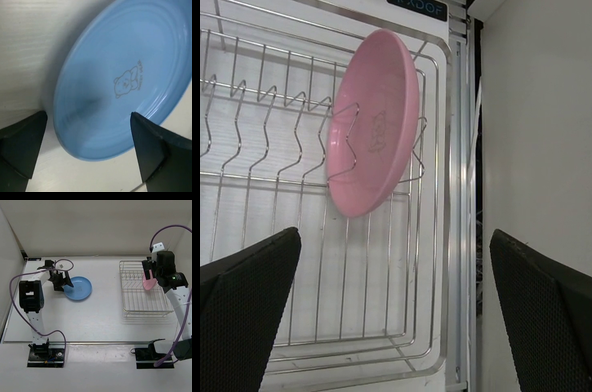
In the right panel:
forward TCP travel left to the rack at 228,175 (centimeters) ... 18.4
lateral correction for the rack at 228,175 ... left
